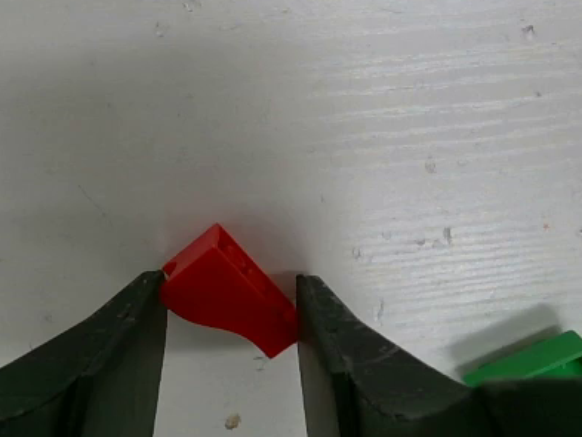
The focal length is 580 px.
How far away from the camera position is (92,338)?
9.7 cm

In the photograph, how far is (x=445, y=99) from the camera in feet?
0.454

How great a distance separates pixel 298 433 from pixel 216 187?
76 millimetres

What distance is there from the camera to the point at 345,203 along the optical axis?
145 mm

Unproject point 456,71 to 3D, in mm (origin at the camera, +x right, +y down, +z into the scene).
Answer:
(38, -34, 136)

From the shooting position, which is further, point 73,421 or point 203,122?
point 203,122

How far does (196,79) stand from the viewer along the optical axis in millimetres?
133

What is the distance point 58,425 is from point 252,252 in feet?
0.278

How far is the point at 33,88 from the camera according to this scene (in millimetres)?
131

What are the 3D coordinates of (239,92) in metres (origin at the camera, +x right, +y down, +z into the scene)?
(-0.012, -0.029, 0.135)

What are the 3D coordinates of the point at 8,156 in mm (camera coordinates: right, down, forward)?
(-68, -15, 136)

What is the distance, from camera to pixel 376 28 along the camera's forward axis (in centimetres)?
13.2

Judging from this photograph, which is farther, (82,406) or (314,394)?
(314,394)

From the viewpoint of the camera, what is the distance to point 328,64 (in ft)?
0.439

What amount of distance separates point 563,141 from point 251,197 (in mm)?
77

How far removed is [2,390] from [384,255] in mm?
99

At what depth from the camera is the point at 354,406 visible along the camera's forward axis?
0.070m

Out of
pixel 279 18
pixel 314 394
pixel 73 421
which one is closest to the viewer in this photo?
pixel 73 421

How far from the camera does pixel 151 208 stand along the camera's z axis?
0.466 ft

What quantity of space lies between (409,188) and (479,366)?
56 millimetres

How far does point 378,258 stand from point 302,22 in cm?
6.1

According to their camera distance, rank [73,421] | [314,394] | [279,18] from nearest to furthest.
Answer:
[73,421] → [314,394] → [279,18]
